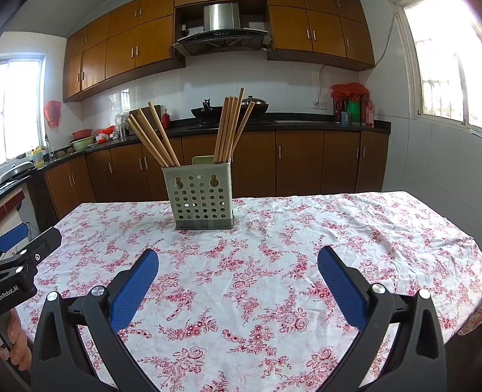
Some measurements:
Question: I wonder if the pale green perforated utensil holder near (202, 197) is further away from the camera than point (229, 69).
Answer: No

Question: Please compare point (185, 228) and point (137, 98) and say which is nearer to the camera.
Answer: Point (185, 228)

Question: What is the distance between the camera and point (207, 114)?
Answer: About 57.7 in

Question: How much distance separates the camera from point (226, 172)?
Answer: About 13.2 in

